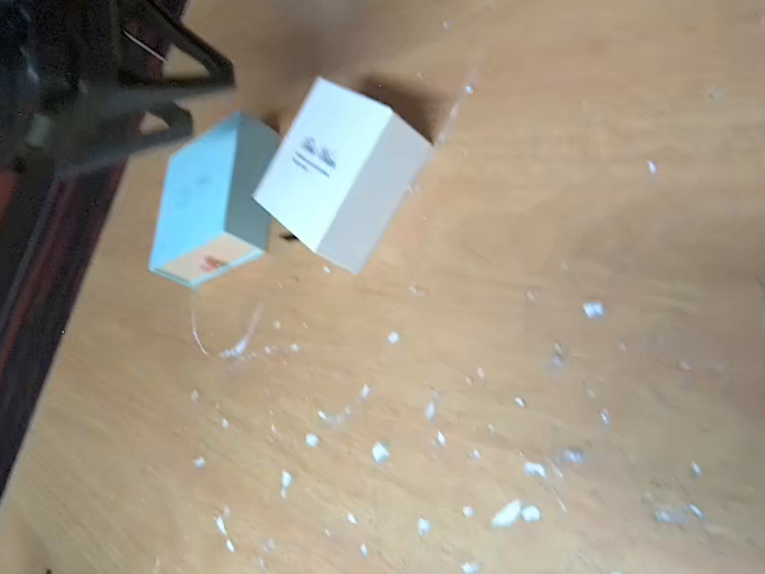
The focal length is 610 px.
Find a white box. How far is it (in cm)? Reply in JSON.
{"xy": [347, 162], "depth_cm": 31.6}
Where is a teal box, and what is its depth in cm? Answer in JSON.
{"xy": [215, 225], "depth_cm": 39.9}
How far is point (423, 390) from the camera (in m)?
0.280
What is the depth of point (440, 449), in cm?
26.5
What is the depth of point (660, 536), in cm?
19.6
